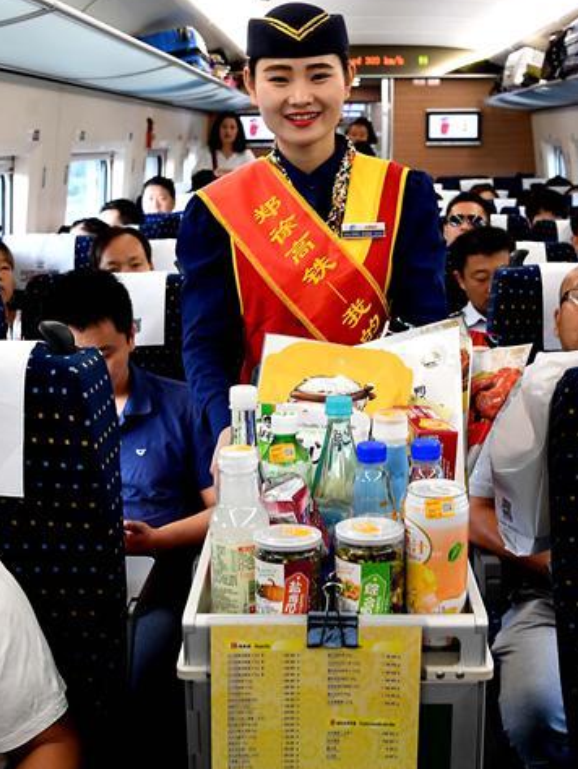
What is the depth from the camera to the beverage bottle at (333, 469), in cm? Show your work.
Edges: (341, 395), (330, 543)
True size across the line of sight ≈ 23.9 cm
Apparent size = √((341 − 330)² + (543 − 395)²) = 148 px
Focal length ≈ 1060 px
Depth = focal length × true size ÷ apparent size = 1060 × 23.9 ÷ 148 = 171.2 cm
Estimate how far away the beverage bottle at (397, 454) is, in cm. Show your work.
Edges: (398, 409), (398, 512)
True size across the line of sight ≈ 16.4 cm
Apparent size = 512 − 409 = 103 px
Depth = focal length × true size ÷ apparent size = 1060 × 16.4 ÷ 103 = 168.8 cm
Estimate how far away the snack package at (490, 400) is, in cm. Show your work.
Edges: (479, 346), (470, 467)
True size across the line of sight ≈ 28.7 cm
Apparent size = √((479 − 470)² + (467 − 346)²) = 121 px
Depth = focal length × true size ÷ apparent size = 1060 × 28.7 ÷ 121 = 251.4 cm
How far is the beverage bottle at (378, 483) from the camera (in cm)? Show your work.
Edges: (376, 439), (374, 517)
True size across the line of sight ≈ 12.1 cm
Apparent size = √((376 − 374)² + (517 − 439)²) = 78 px
Depth = focal length × true size ÷ apparent size = 1060 × 12.1 ÷ 78 = 164.4 cm
